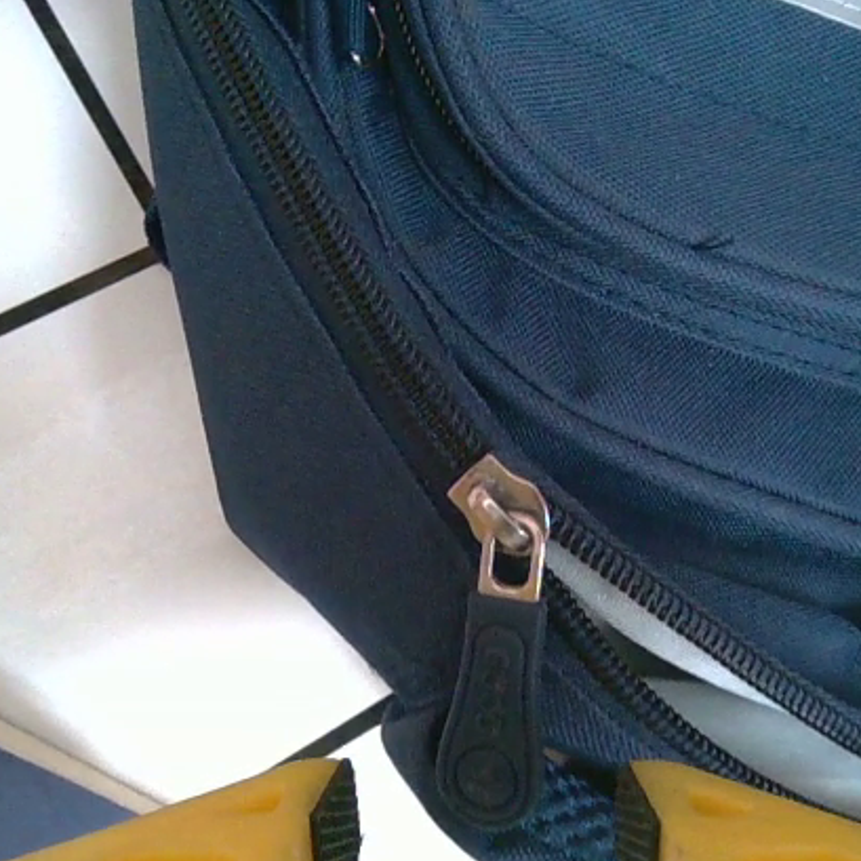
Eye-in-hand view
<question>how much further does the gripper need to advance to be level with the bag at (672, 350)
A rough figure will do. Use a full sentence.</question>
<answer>The approach depth from the fingertips to the bag is about 8 cm.</answer>
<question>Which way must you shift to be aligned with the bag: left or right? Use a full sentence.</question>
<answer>With respect to the fingers, the bag is located on the right.</answer>
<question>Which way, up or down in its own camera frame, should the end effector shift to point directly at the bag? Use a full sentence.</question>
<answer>To aim directly at the bag, the end effector must shift, in its own camera frame, up.</answer>
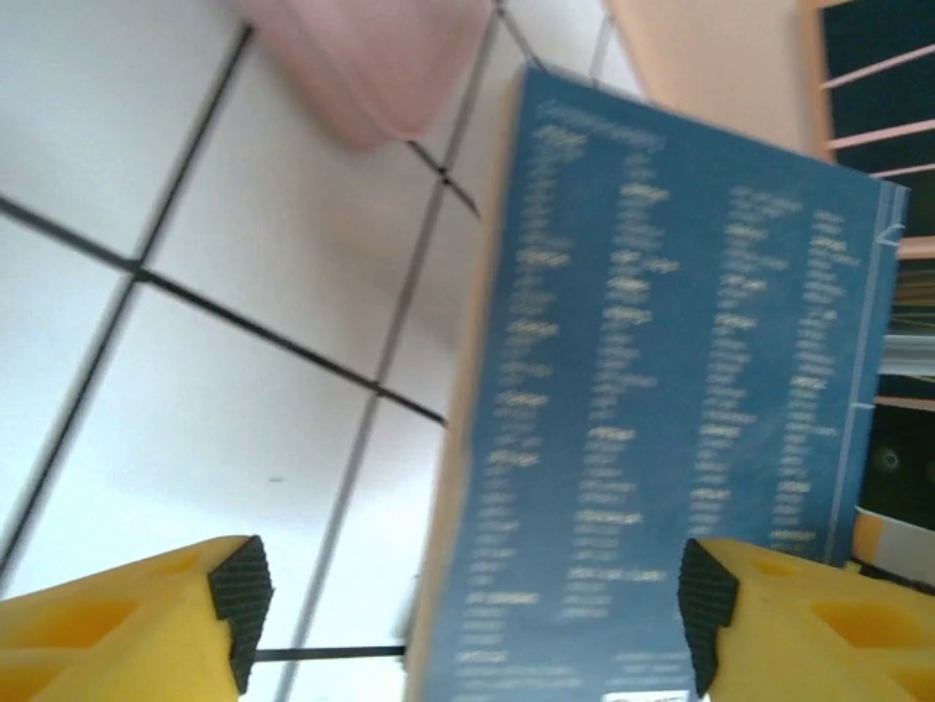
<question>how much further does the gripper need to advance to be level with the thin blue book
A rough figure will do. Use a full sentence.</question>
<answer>The approach depth from the fingertips to the thin blue book is about 6 cm.</answer>
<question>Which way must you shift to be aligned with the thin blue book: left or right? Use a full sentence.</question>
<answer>With respect to the fingers, the thin blue book is located on the right.</answer>
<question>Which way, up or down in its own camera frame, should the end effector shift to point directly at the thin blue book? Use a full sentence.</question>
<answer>To aim directly at the thin blue book, the end effector must shift, in its own camera frame, up.</answer>
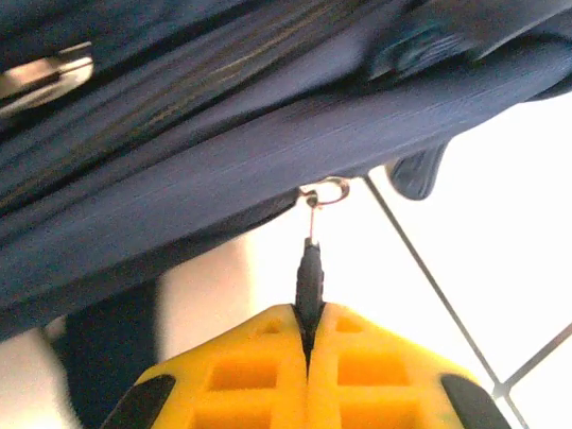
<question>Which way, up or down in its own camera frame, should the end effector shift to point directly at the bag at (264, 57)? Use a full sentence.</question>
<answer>To aim directly at the bag, the end effector must shift, in its own camera frame, up.</answer>
